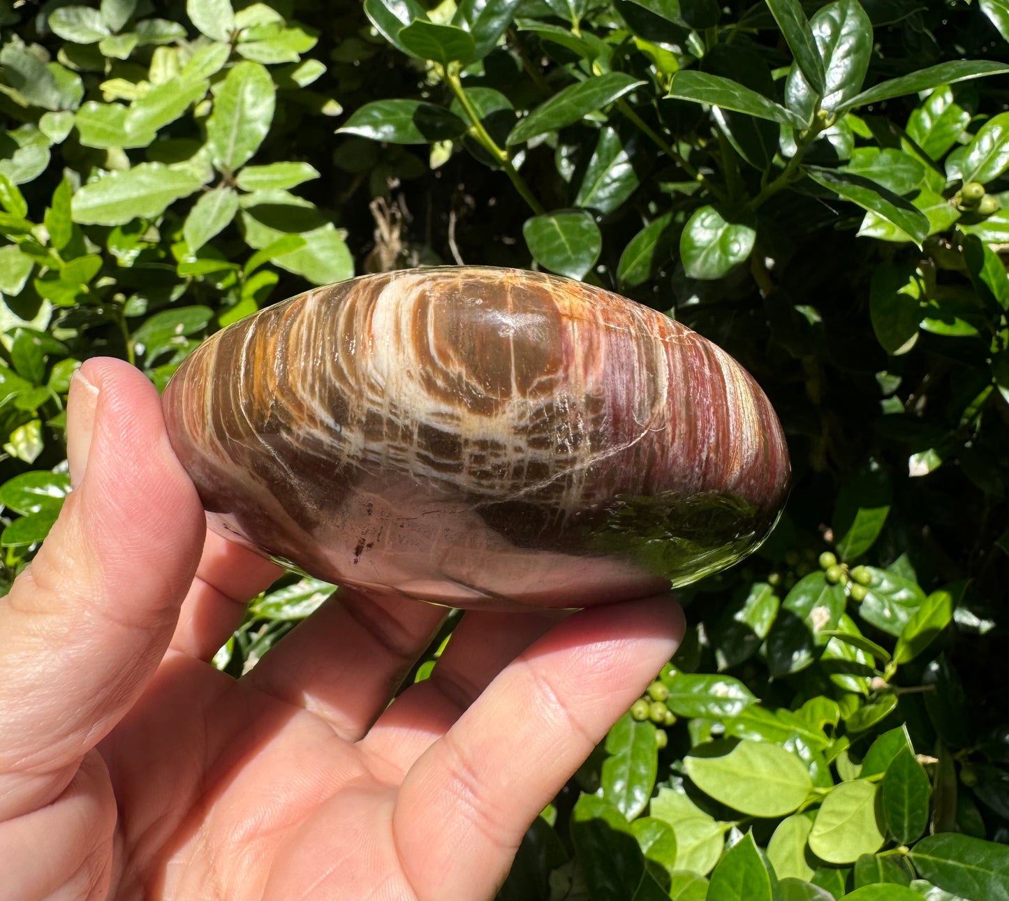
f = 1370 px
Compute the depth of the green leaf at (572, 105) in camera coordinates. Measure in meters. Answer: Roughly 0.291 m.
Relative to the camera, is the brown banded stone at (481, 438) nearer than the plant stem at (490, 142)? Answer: yes
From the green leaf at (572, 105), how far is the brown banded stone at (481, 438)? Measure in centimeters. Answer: The distance is about 9.0 cm.
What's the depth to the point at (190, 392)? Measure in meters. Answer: Its depth is about 0.259 m.
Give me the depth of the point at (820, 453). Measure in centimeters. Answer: Roughly 34.2 cm from the viewpoint.
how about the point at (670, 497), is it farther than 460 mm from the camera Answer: no
